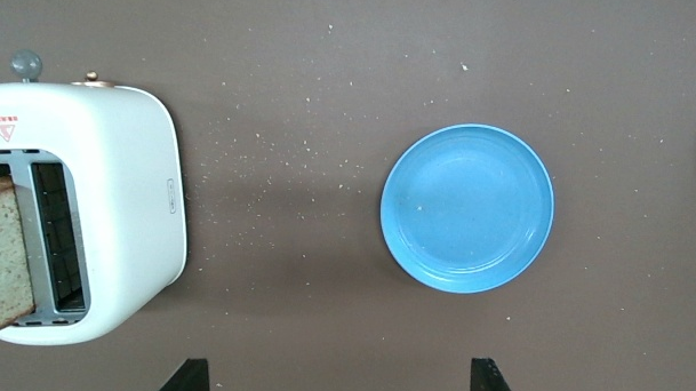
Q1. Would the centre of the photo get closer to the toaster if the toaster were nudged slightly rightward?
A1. Yes

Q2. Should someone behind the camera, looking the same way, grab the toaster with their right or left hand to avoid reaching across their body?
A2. Left

